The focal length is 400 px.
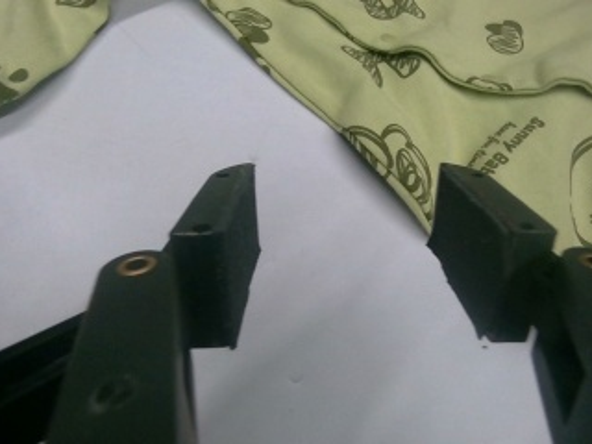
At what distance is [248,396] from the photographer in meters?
0.136

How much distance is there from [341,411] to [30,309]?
4.42 inches

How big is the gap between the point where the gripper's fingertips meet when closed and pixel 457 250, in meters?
0.032

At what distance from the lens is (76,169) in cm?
17.0

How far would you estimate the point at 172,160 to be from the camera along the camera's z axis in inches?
6.92

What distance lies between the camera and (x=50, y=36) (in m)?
0.193

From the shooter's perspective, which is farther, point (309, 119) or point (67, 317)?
point (309, 119)

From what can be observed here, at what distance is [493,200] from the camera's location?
8.9 cm

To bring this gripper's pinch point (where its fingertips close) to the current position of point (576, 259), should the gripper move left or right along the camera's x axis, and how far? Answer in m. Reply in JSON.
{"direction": "right", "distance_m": 0.040}

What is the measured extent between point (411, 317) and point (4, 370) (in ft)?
0.411

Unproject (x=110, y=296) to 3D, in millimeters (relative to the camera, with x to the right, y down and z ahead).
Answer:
(-31, 13, 70)

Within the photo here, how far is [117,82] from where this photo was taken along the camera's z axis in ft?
0.631

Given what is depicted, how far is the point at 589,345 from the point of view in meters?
0.057

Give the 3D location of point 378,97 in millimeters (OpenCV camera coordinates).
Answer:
(38, -58, 184)

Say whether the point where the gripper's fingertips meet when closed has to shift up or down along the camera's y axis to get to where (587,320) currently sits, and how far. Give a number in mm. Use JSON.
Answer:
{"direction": "down", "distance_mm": 20}

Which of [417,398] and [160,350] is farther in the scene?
[417,398]

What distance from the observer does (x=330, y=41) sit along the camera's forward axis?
0.672 feet

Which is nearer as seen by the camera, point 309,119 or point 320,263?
point 320,263

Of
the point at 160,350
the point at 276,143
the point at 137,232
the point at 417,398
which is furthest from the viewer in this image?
the point at 276,143

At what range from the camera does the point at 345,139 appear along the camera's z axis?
18.8cm

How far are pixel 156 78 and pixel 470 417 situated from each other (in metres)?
0.197

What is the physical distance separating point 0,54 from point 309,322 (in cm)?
17.5

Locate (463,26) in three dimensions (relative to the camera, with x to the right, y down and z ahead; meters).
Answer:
(0.096, -0.112, 0.222)

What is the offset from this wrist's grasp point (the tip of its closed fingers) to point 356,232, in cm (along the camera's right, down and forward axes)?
(1.2, 0.9, 6.0)

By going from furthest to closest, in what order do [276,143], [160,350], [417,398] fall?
[276,143] → [417,398] → [160,350]

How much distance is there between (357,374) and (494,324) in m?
0.071

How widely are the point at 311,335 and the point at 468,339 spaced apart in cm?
6.1
